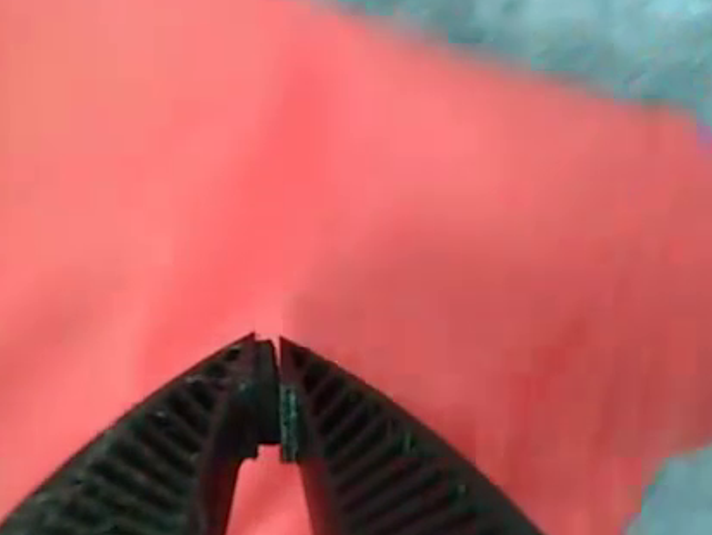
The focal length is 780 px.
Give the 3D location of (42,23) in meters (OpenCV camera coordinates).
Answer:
(-0.057, -0.045, 0.141)

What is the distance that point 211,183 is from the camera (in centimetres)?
14.4

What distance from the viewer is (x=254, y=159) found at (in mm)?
143

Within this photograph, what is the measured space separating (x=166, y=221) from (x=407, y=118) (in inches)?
1.93

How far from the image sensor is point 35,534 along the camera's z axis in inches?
3.45

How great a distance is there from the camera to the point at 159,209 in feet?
0.480

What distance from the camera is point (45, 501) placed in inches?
3.66

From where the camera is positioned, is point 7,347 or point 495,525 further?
point 7,347

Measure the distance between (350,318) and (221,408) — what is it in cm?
4.1

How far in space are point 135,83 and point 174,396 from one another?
0.205 ft

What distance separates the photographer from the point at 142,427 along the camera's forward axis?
0.106 metres

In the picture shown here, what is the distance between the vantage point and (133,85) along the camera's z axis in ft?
0.473

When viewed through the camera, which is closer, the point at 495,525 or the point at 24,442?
the point at 495,525

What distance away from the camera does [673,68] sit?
0.142m

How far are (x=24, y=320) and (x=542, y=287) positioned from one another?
0.326 ft

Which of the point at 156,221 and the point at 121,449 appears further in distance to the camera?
the point at 156,221

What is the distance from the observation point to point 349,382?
0.398 ft

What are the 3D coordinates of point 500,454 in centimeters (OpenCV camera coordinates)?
(2.8, 3.6, 15.3)

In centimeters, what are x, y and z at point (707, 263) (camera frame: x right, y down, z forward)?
(6.3, -0.1, 14.3)

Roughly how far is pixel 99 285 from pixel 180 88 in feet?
0.134

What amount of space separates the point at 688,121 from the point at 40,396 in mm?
134
